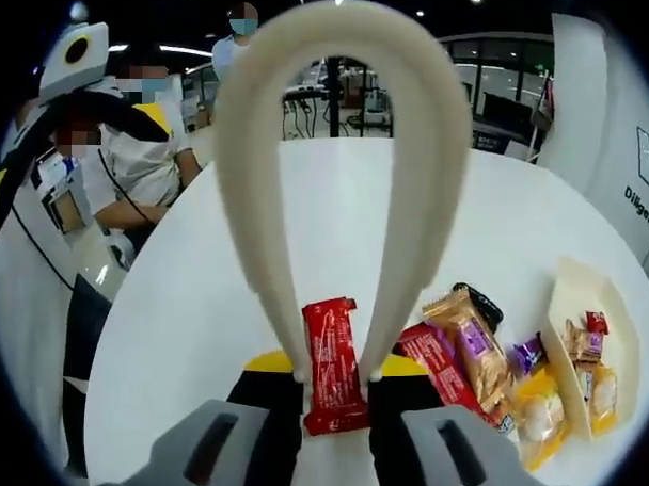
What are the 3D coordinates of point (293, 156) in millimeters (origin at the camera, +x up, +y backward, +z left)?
(168, -410, 61)

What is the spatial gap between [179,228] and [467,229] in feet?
1.139

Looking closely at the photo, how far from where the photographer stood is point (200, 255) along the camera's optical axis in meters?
0.202

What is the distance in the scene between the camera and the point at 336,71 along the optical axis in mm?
630

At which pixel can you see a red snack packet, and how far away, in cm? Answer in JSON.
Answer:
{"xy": [333, 356], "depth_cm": 11.0}

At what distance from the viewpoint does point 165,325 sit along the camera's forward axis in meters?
0.139

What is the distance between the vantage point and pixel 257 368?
8.0cm

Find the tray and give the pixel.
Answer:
(571, 288)

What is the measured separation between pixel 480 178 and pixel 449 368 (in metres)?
0.395

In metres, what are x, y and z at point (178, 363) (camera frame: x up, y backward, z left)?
(-0.084, -0.117, 0.103)

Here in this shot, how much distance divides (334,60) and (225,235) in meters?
0.747

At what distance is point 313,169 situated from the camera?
0.349 metres

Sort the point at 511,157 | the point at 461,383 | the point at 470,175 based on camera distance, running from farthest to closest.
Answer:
the point at 511,157, the point at 470,175, the point at 461,383

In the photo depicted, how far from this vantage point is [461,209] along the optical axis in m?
0.256

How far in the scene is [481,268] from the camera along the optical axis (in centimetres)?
17.7

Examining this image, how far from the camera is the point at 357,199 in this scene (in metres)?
0.270

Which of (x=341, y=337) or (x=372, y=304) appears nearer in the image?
(x=341, y=337)

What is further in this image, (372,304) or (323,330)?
(372,304)

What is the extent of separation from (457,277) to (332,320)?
0.389 feet
